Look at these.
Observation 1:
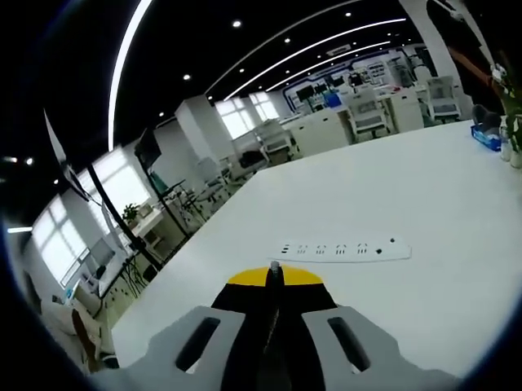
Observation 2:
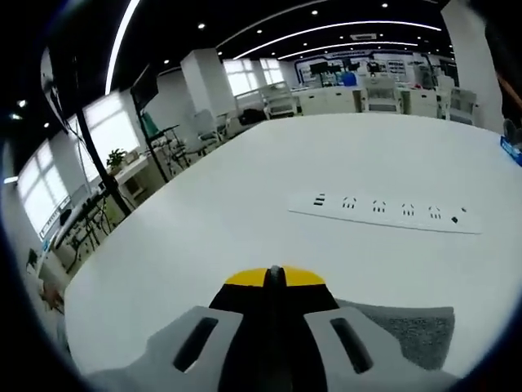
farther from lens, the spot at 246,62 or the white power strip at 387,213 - The spot at 246,62.
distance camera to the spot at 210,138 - 278 cm.
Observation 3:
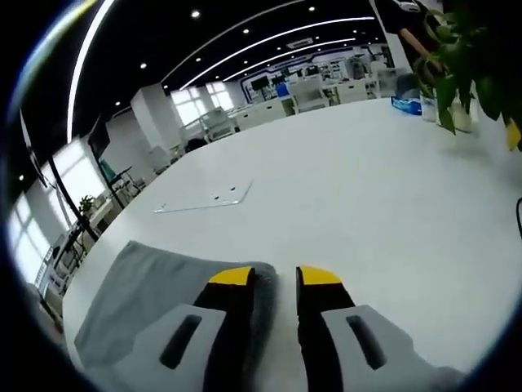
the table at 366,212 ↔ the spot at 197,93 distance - 679 cm.
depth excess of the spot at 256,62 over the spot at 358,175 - 488 cm.
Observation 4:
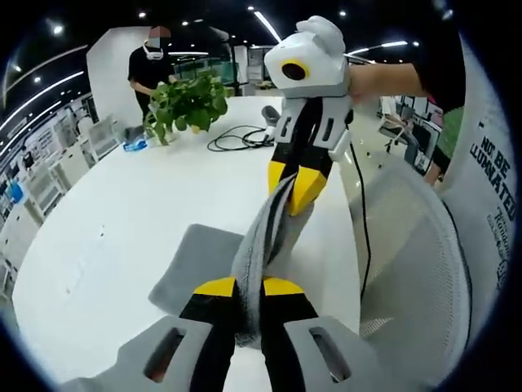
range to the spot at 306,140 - 18 cm.
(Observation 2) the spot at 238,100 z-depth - 253 cm.
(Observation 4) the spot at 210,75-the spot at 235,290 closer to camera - The spot at 235,290.
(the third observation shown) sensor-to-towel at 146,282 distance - 18 cm.
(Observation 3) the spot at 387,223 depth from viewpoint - 14 cm.
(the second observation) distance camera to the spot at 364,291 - 12 cm.
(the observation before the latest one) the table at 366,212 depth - 16 cm.
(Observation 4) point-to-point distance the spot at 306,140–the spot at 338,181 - 32 cm.
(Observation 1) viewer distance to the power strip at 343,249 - 29 cm.
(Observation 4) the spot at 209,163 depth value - 54 cm.
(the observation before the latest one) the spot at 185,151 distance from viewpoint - 242 cm.
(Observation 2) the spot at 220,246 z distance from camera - 22 cm.
